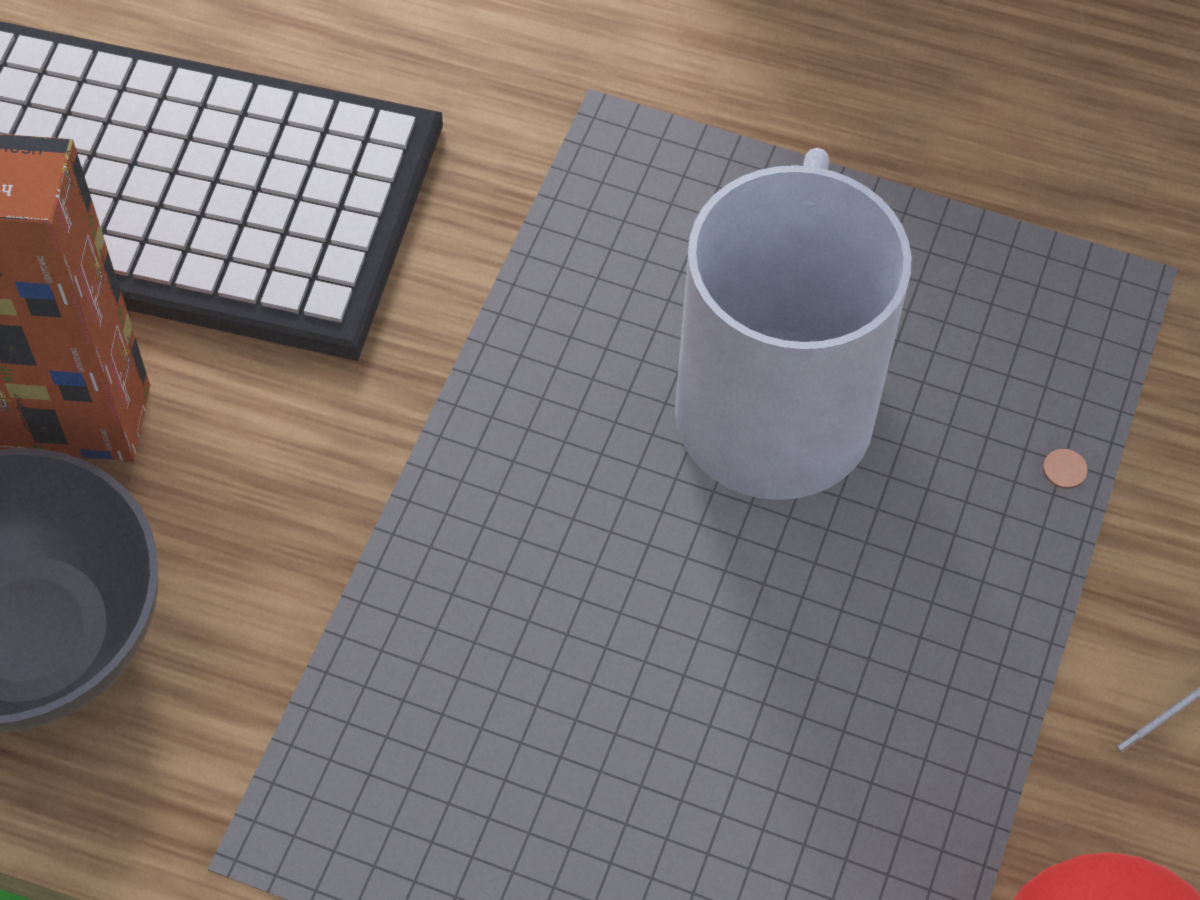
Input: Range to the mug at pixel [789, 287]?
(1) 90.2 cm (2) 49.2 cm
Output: (1) 90.2 cm
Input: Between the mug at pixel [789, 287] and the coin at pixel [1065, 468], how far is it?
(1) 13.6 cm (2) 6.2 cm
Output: (1) 13.6 cm
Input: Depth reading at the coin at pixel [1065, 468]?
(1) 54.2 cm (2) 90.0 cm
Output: (2) 90.0 cm
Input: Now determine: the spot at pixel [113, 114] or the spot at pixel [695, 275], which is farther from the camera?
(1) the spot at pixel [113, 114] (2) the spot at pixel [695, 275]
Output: (1) the spot at pixel [113, 114]
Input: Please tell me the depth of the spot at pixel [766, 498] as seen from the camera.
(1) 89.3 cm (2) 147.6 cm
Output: (1) 89.3 cm
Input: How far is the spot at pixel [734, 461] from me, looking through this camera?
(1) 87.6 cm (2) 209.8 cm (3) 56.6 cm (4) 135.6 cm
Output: (1) 87.6 cm
